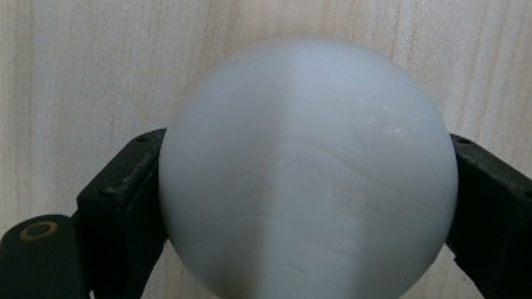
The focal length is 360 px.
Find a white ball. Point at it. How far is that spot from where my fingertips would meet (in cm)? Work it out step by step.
Where the fingertips would meet: at (296, 152), depth ≈ 11.4 cm
White ball: at (308, 175), depth ≈ 6.7 cm
Ahead = object depth − fingertip depth = 6.7 − 11.4 = -4.7 cm
Right of the fingertips ≈ -0.2 cm
Down from the fingertips ≈ 0.1 cm
Total distance = √(ahead² + right² + down²) = √((-4.7)² + (-0.2)² + 0.1²) = 4.7 cm
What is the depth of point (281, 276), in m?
0.07
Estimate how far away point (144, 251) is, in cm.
7.4
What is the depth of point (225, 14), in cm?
10.2
